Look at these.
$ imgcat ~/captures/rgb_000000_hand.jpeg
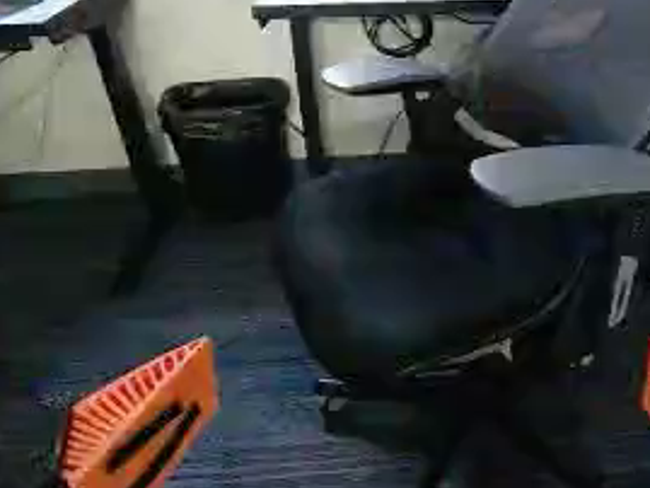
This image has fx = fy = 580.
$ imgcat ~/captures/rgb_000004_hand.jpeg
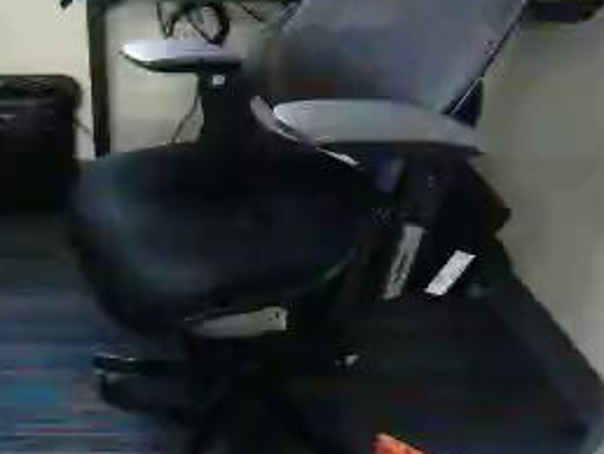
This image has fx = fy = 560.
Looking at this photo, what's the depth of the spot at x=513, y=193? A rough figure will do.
181 centimetres
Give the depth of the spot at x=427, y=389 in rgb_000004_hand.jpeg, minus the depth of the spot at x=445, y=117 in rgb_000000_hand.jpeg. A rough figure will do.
39 centimetres
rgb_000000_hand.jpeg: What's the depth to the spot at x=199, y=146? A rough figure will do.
182 centimetres
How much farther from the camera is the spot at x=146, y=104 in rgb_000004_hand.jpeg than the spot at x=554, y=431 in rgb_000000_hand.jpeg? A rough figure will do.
79 centimetres
